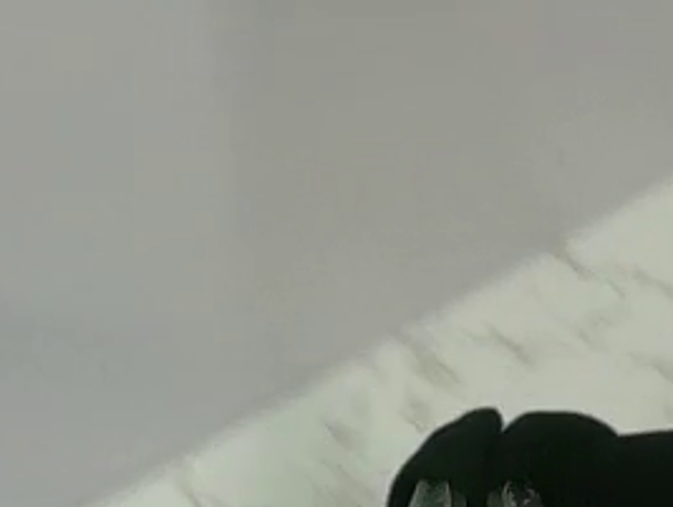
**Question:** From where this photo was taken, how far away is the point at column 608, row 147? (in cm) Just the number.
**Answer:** 84.5

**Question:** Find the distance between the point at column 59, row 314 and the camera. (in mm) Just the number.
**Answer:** 878

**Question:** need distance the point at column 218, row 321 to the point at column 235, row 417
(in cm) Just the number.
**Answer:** 12.1

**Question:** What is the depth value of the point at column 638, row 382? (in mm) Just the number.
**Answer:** 737

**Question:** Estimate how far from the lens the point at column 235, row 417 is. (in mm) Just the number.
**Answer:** 973

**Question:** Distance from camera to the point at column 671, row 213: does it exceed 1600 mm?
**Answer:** no

